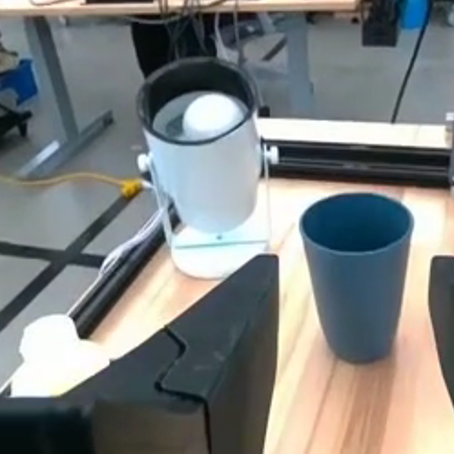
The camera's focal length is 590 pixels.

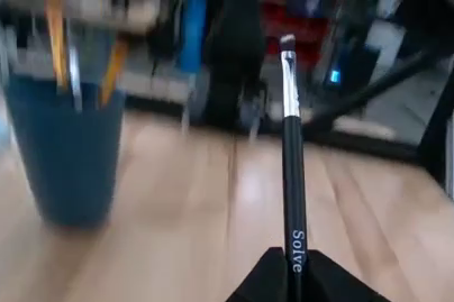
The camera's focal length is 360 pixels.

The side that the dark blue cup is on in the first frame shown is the right.
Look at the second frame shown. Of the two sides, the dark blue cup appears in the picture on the left.
